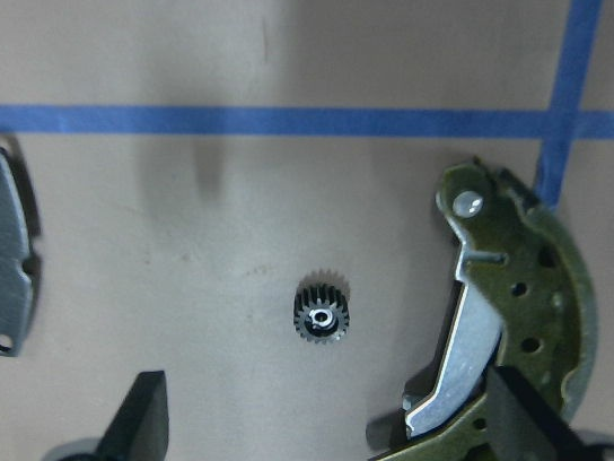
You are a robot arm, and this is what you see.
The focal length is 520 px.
To fit around the gear, the fingers should spread 0.8 inches.
Physically, the gear is about 1.1 inches in length.
